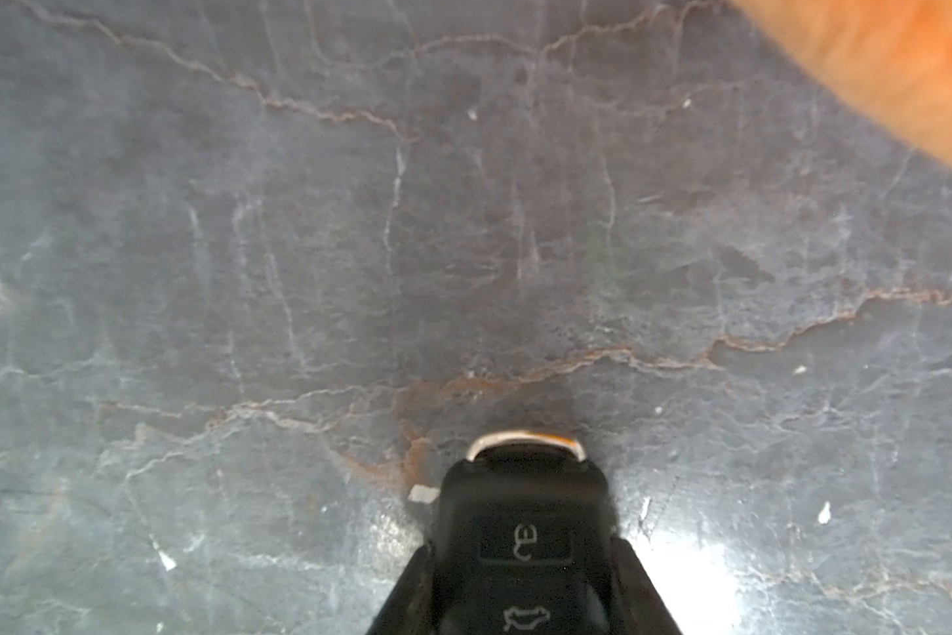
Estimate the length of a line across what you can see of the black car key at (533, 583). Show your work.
Real span ≈ 3.0 cm
Opposite edges: (435, 583), (609, 583)
Span in pixels = 609 - 435 = 174 px
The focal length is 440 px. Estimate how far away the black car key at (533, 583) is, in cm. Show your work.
Distance = focal length × real span / span in pixels = 440 × 3.0 / 174 = 7.6 cm
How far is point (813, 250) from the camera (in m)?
0.082
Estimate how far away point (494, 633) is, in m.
0.072
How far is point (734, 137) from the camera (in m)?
0.078
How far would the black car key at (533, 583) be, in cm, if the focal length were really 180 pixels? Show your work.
Distance = focal length × real span / span in pixels = 180 × 3.0 / 174 = 3.1 cm
